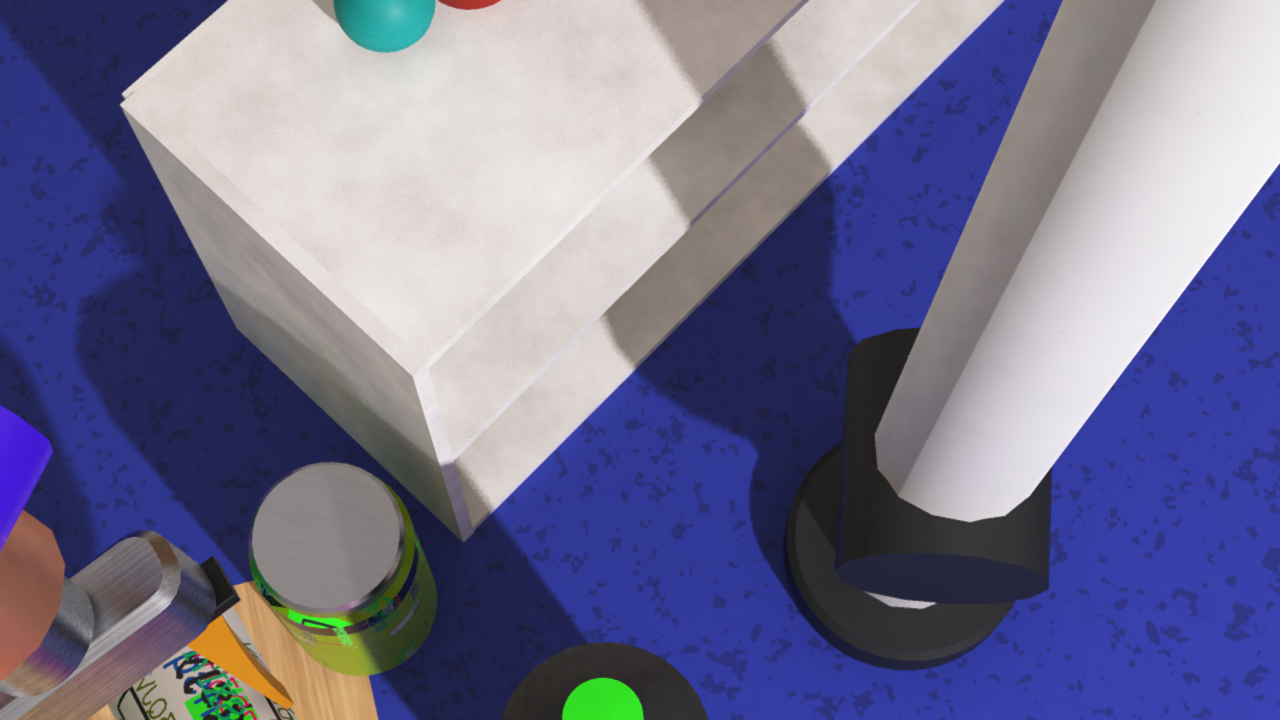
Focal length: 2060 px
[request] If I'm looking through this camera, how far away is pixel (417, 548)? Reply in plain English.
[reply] Estimated at 98.4 cm.
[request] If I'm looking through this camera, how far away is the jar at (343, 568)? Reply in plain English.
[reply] Estimated at 94.5 cm.
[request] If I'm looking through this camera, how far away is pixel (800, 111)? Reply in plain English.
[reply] Estimated at 102.8 cm.
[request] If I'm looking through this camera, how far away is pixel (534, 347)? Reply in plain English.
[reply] Estimated at 98.6 cm.
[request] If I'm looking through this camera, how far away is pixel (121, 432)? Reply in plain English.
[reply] Estimated at 112.1 cm.
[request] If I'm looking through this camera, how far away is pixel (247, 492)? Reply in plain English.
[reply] Estimated at 111.1 cm.
